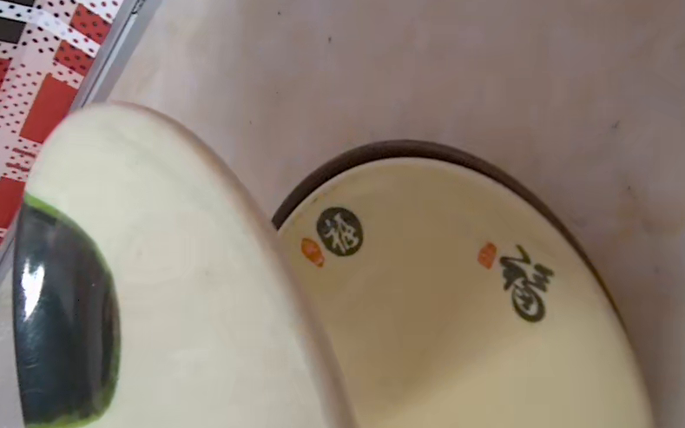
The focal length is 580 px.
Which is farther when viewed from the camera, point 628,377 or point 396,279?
point 396,279

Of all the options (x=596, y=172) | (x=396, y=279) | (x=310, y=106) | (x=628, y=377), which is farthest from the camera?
(x=310, y=106)

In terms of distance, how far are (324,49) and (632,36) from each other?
11.3 centimetres

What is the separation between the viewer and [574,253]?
14.1 cm

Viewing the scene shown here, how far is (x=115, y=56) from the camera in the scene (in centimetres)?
35.4

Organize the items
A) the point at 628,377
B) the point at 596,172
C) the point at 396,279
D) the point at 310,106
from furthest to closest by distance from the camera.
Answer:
the point at 310,106 → the point at 396,279 → the point at 596,172 → the point at 628,377

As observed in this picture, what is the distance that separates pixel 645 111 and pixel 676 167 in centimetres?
1.5

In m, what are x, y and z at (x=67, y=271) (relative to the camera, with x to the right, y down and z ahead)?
(-0.077, 0.015, 0.164)

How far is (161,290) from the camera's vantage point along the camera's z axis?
147 millimetres

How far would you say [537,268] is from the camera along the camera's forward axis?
14.8 cm

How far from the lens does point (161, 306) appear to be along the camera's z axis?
0.149 m

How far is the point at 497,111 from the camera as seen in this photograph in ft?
0.572

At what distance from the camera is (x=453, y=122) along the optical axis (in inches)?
7.26

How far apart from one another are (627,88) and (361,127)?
0.090 meters

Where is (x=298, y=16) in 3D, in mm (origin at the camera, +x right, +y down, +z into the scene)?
(-17, -73, 240)

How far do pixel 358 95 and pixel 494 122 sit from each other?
0.189 ft

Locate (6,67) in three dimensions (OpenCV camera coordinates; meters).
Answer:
(-0.218, -0.088, 0.389)

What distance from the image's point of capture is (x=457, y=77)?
0.185 metres

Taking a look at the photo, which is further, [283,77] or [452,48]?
[283,77]

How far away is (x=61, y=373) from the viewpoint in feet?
0.572

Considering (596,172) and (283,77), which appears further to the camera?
(283,77)

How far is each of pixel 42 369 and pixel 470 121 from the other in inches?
5.81

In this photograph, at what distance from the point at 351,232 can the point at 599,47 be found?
0.089 metres
